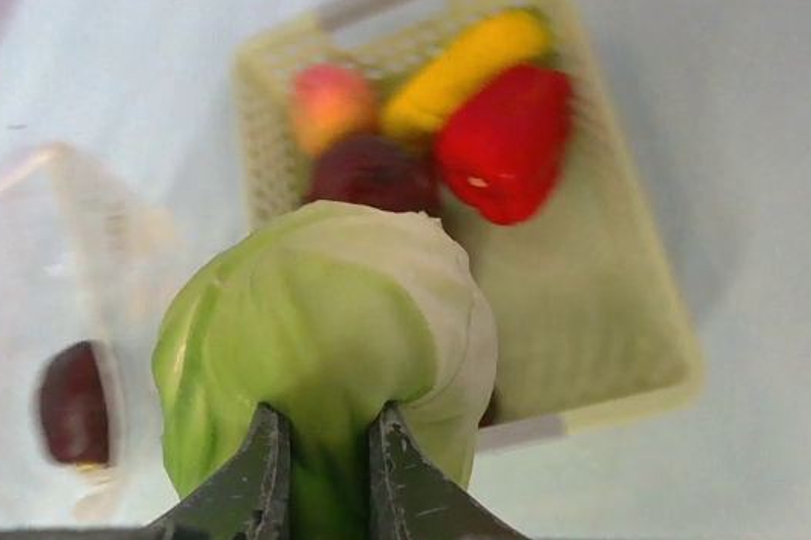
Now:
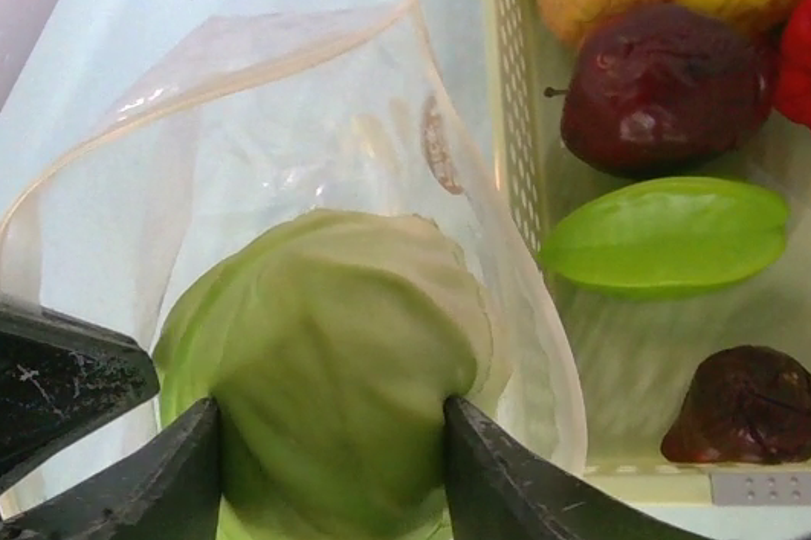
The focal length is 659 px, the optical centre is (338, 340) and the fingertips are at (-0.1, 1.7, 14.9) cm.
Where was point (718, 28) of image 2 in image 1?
[391, 150]
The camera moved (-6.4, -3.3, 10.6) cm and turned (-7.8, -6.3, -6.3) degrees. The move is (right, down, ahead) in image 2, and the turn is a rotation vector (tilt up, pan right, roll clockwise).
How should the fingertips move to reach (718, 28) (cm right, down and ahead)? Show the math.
Match in image 1: (391, 150)
Lens distortion: small
With the camera's turn undone = (391, 150) rotated by (7.8, 6.3, 6.3) degrees = (497, 56)
Parallax in x = 497 − 718 = -221 px
Pixels from centre = 497 − 338 = 159 px
Depth = (focal length × move right − pixels from centre × move ahead) ÷ parallax = (659 × (-6.4) − 159 × 10.6) ÷ (-221) = (-4217.6 − 1685.4) ÷ (-221) = -5903 ÷ (-221) = 26.7 cm
Right of the camera ≈ 15.6 cm
Down from the camera ≈ -12.8 cm
From the fingertips = (right, down, depth) − fingertips = (15.6, -12.8, 26.7) − (-0.1, 1.7, 14.9) = (15.7, -14.5, 11.8) cm
If I closed now, would that point be between the fingertips? no
